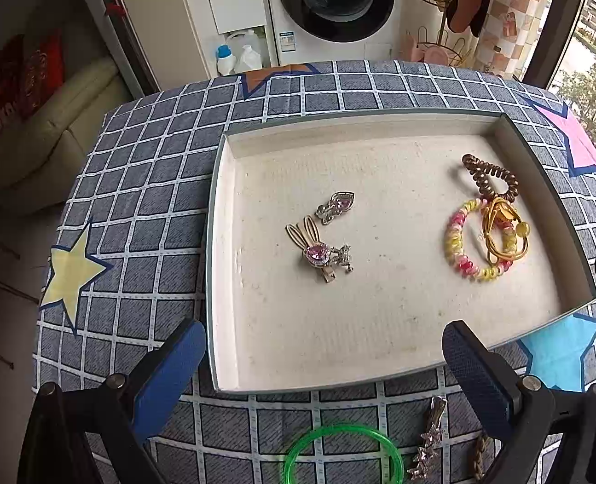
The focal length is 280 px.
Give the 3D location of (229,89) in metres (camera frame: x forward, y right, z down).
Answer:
(0.325, -0.093, -0.197)

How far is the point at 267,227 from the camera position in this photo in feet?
0.74

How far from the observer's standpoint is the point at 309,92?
303 mm

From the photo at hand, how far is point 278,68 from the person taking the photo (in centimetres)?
33.1

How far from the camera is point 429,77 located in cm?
30.0

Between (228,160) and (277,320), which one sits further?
(228,160)

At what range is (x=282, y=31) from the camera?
1045 mm

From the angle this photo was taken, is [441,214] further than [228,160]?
No

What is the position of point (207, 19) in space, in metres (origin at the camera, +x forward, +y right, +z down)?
(0.893, -0.412, -0.944)

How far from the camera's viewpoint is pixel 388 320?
0.590 ft

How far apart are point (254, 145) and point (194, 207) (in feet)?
0.26

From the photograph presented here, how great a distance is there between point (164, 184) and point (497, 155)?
0.35 metres

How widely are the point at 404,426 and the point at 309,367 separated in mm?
77

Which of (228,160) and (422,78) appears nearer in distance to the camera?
(228,160)

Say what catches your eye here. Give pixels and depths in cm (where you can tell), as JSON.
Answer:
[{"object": "green bangle", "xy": [343, 470]}, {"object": "sparkly clip", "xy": [428, 445], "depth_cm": 13.4}, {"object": "pink-yellow coil bracelet", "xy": [462, 254]}, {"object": "brown coil tie", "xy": [490, 177]}, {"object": "sofa", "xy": [53, 118]}, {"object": "small heart clip", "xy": [336, 207], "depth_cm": 21.4}]

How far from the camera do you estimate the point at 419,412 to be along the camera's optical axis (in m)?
0.15

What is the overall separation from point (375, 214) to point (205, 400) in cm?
19.0

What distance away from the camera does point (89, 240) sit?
251 millimetres
